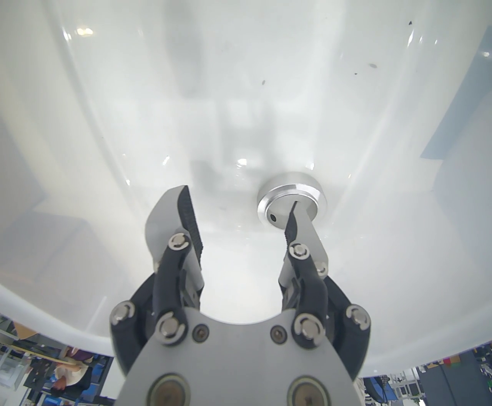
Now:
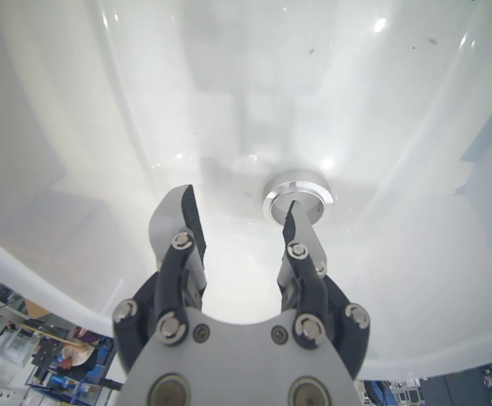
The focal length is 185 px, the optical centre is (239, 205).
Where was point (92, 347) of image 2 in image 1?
[86, 365]
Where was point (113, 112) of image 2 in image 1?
[88, 139]
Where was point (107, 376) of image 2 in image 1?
[101, 394]
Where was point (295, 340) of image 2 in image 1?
on the gripper
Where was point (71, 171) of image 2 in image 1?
[52, 193]
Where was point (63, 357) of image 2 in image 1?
[57, 377]
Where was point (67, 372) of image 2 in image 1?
[62, 392]
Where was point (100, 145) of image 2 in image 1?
[78, 168]
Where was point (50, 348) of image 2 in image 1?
[42, 368]
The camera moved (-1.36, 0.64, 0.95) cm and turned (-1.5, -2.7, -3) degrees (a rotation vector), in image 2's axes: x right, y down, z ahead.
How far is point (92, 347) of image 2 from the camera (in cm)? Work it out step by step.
Match in image 1: (86, 365)
Lens distortion: too large to triangulate
Depth by eye ≈ 290.6 cm
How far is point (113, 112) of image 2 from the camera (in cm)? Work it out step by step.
Match in image 1: (88, 139)
Lens distortion: too large to triangulate
Depth by eye ≈ 11.6 cm
